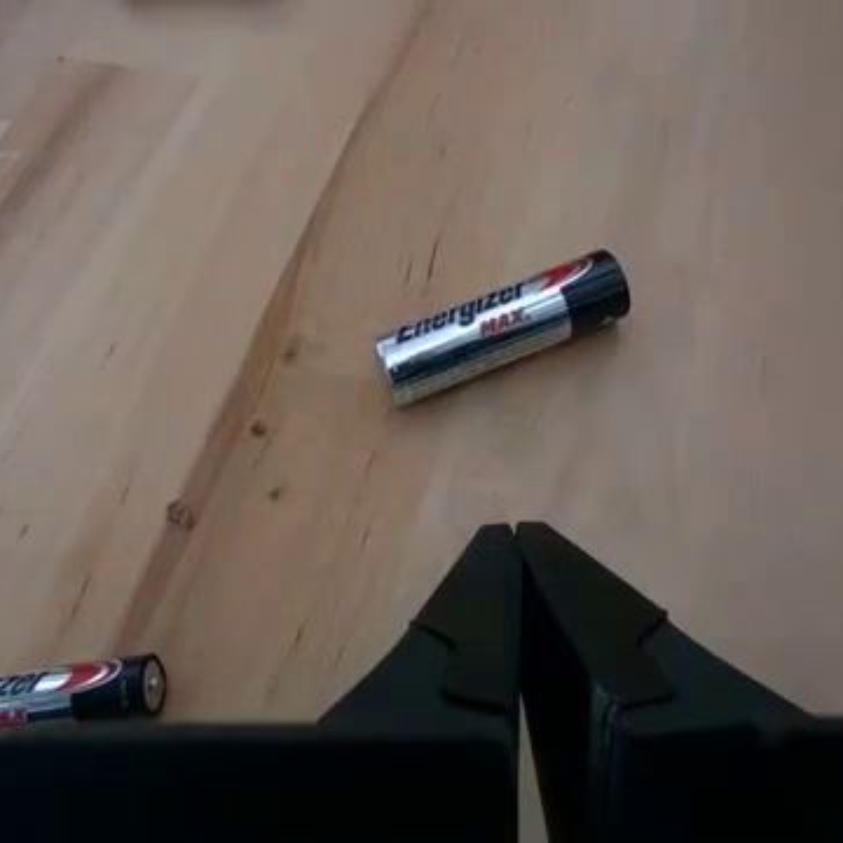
Prompt: Range to the battery seen at (572, 300) in centimetres? Roughly is fine. Tell me briefly.
Response: Close to 14 cm.

Prompt: How much length does the battery seen at (572, 300) have in centimetres? Roughly is fine. Tell me briefly.
Response: About 5 cm, I think.

